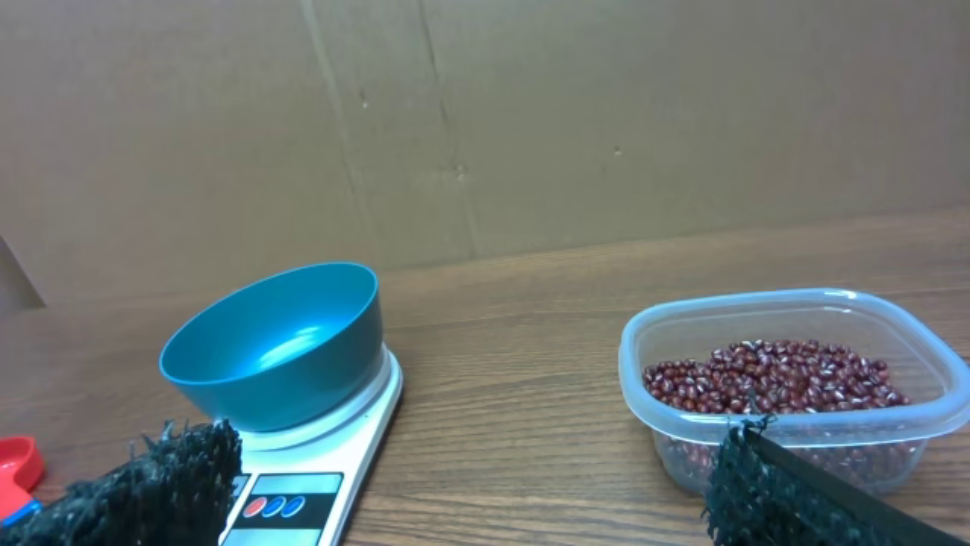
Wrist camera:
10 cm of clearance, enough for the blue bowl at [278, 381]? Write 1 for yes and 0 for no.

0

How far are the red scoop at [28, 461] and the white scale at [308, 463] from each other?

~26.9 cm.

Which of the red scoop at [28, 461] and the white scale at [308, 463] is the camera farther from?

The red scoop.

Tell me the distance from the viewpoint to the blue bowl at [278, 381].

~31.5 cm.

